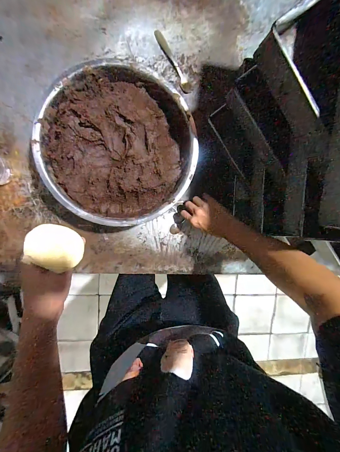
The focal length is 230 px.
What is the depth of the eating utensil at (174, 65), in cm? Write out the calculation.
Endpoints: (154, 30), (189, 93)
Physical span ≈ 19.2 cm
Span in the image = √((189 − 154)² + (93 − 30)²) = 72 px
Distance from the camera = focal length × physical span ÷ span in the image = 230 × 19.2 ÷ 72 = 61.3 cm
